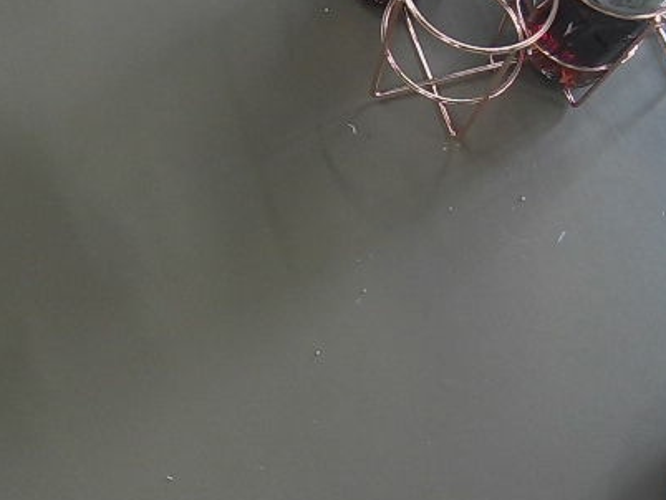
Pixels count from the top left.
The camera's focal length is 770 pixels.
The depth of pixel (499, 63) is 467 millimetres.
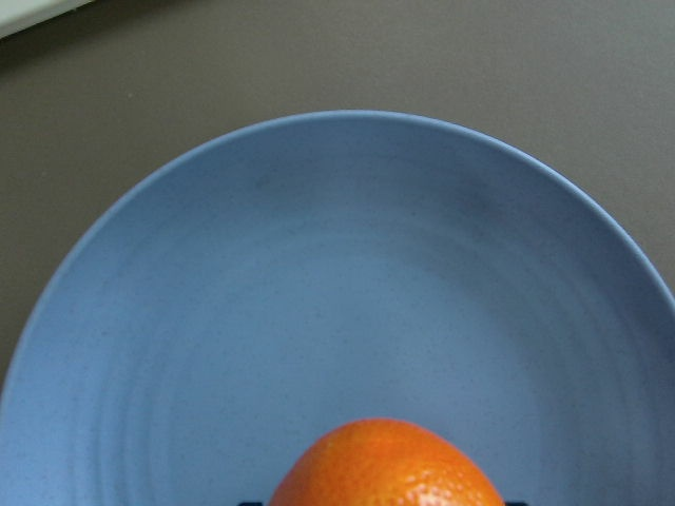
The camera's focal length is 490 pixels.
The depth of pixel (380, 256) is 184 millimetres.
